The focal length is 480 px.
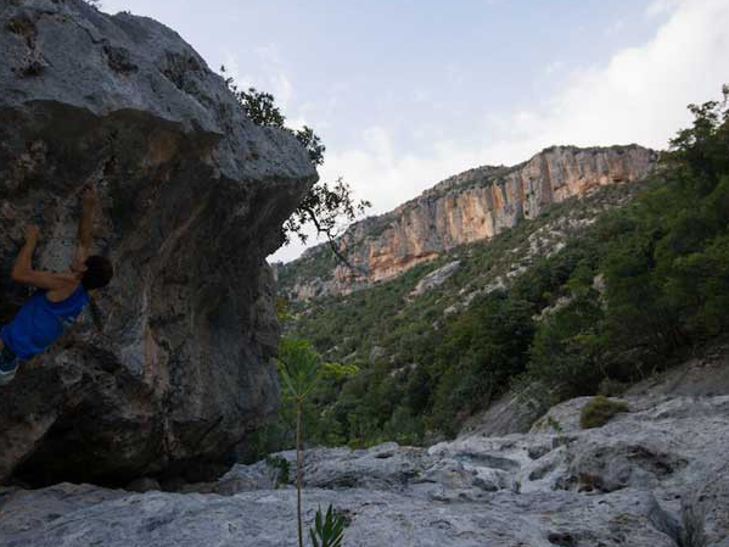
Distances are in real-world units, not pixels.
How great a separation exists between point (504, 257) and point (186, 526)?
190 ft

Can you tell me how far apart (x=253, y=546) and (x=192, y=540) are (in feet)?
1.42

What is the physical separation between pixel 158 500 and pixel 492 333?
25.9m

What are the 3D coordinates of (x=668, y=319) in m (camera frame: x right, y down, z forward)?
(11.71, 1.68, 19.61)

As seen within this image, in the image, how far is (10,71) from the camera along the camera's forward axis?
3.63m

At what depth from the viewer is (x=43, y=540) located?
130 inches

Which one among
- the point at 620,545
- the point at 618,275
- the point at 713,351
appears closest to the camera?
the point at 620,545

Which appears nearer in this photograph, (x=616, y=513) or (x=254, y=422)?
(x=616, y=513)

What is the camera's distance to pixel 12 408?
14.6 feet

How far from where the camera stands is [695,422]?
680cm

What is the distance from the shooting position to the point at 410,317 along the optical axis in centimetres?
5304

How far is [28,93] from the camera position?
12.0 feet

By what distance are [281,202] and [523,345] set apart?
23938 mm

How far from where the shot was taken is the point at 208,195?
5.80 m

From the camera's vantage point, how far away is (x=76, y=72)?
13.2 feet

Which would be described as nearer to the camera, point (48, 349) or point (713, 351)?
point (48, 349)

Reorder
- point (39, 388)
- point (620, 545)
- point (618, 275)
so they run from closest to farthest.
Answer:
1. point (620, 545)
2. point (39, 388)
3. point (618, 275)

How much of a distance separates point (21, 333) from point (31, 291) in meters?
0.61

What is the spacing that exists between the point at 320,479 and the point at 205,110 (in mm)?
4854

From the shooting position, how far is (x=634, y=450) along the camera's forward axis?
594cm

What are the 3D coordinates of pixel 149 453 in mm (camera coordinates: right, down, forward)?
(-2630, 2157, 5945)

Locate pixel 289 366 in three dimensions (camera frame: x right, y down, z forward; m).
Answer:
(-0.51, 0.60, 3.24)

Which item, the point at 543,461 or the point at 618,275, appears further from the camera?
the point at 618,275
